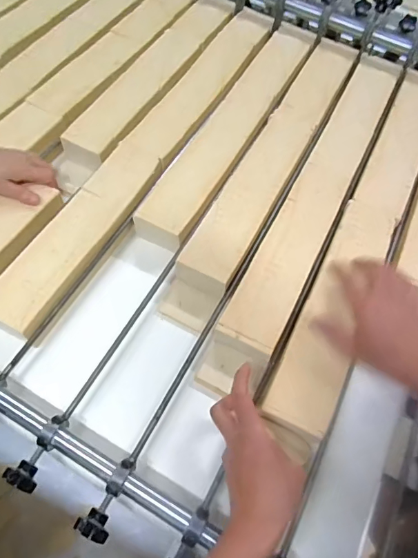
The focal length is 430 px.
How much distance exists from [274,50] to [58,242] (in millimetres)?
543

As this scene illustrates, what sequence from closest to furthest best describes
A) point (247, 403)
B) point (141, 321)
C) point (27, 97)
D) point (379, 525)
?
1. point (247, 403)
2. point (379, 525)
3. point (141, 321)
4. point (27, 97)

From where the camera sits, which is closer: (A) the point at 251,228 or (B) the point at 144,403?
(B) the point at 144,403

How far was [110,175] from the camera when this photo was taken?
0.64m

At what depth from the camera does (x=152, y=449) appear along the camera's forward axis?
1.671 ft

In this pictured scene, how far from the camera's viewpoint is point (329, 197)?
2.112 ft

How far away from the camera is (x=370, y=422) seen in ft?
1.73

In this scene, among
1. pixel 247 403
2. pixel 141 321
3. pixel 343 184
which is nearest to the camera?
pixel 247 403

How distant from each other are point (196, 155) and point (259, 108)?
0.490 ft

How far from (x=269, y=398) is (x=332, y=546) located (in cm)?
17.4

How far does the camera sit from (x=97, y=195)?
0.62 meters

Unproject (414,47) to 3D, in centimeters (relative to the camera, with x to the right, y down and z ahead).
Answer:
(36.1, -40.5, 75.7)

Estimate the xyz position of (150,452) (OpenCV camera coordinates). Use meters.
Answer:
(-0.069, 0.204, 0.506)

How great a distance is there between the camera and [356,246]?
595 mm

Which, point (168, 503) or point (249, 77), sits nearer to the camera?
point (168, 503)

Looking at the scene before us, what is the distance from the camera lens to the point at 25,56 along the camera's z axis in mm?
771

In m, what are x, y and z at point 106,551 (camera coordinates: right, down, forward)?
(-0.249, 0.660, 1.047)

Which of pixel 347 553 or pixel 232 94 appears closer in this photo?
pixel 347 553

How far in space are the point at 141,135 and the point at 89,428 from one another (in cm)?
44.6

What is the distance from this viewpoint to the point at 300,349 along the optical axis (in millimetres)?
523

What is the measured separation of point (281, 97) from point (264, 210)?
0.832 feet

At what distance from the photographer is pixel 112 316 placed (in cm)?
63.4

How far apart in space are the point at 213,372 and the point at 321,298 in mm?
165
